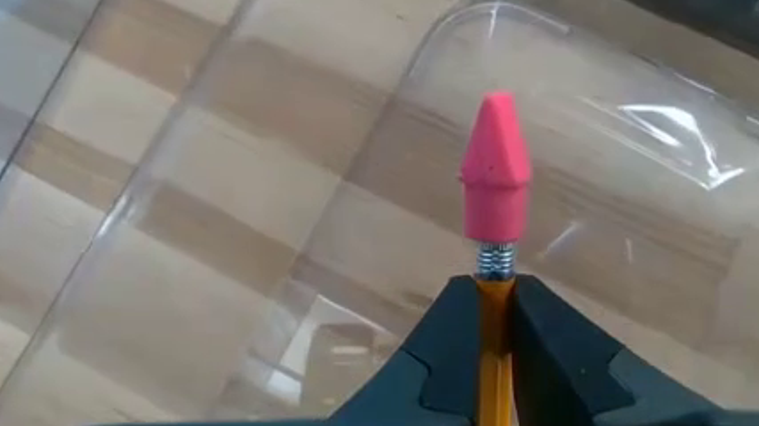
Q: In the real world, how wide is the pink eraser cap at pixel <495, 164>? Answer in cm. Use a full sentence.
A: To fit around the pink eraser cap at pixel <495, 164>, the fingers should spread 1.2 centimetres.
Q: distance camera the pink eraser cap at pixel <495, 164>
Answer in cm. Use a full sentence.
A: The distance between the lens and the pink eraser cap at pixel <495, 164> is 9.6 centimetres.
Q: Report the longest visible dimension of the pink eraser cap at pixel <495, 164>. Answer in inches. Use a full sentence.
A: Measured end to end, the pink eraser cap at pixel <495, 164> is approximately 1.0 inches.
